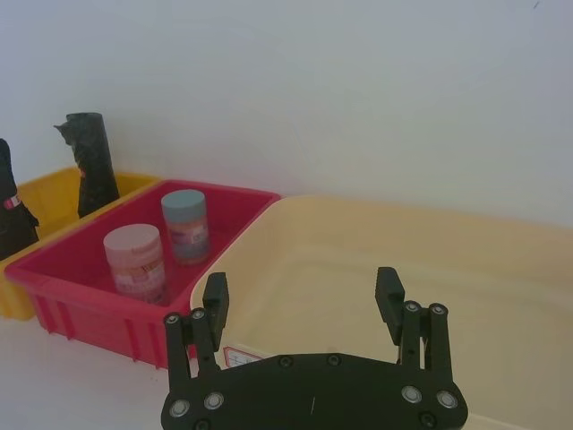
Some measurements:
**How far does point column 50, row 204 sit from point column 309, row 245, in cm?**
39.3

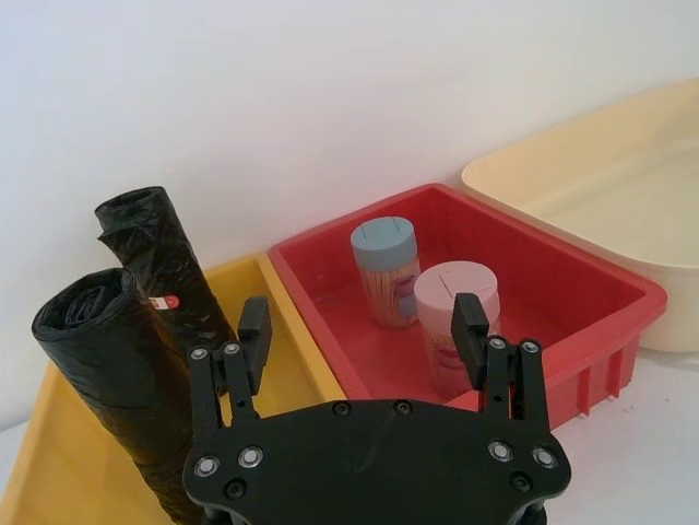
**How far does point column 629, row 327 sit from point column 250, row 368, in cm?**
19.1

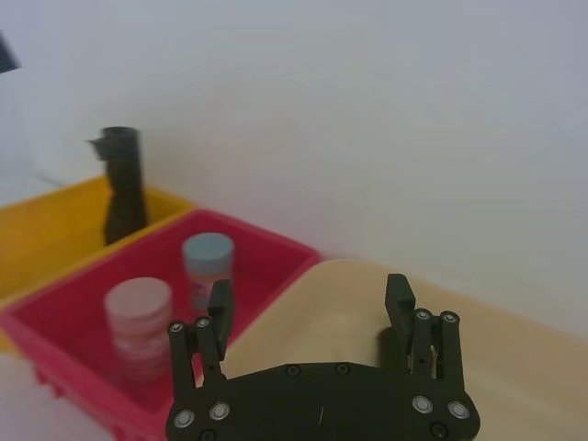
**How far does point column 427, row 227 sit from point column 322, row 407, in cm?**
25.2

